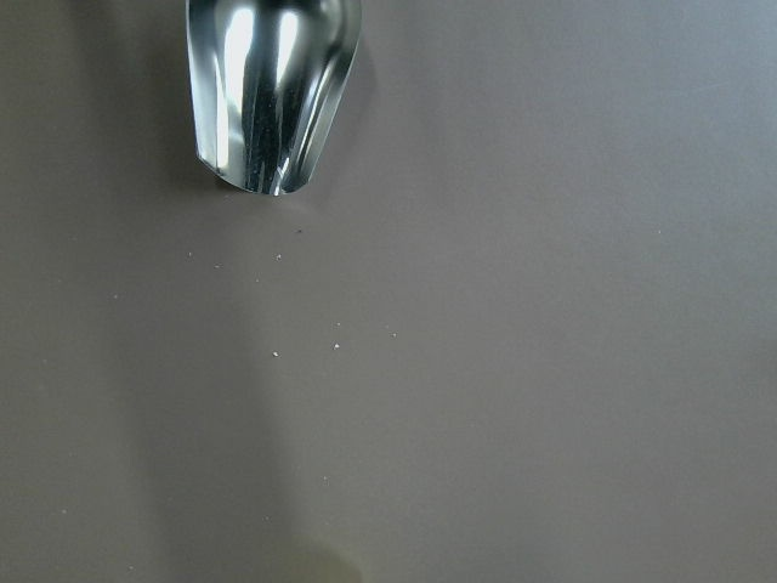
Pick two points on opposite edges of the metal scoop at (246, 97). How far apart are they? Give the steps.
Actual span ≈ 8.4 cm
Opposite edges: (192, 97), (340, 97)
Span in the image = 340 - 192 = 148 px
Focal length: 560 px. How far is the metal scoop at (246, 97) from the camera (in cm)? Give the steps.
Distance from the camera = focal length · actual span / span in the image = 560 · 8.4 / 148 = 31.8 cm
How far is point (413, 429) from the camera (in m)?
0.366
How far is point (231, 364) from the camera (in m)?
0.359
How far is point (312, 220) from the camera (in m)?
0.354
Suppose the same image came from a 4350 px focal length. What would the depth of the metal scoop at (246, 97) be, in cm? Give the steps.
Distance from the camera = focal length · actual span / span in the image = 4350 · 8.4 / 148 = 246.9 cm
